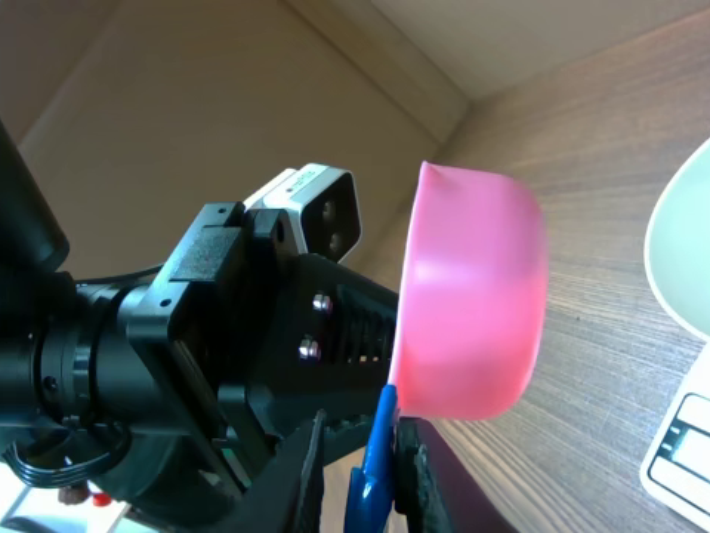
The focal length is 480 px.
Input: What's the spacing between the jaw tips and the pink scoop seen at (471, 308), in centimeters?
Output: about 3.9 cm
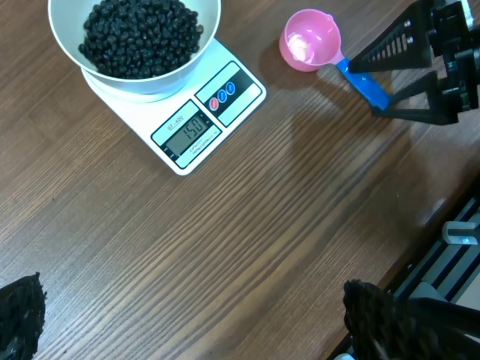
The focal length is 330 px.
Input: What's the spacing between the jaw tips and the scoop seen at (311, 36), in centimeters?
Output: about 40.9 cm
